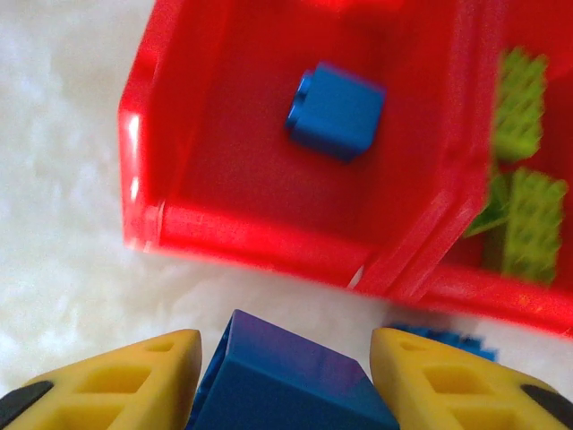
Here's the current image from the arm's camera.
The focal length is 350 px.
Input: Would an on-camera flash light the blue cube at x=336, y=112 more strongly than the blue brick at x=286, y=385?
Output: No
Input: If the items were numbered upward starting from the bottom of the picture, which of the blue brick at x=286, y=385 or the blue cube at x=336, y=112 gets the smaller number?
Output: The blue brick
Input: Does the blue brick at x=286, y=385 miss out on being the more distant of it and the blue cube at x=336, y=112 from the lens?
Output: Yes
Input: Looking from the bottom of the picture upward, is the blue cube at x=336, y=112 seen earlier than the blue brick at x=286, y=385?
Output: No
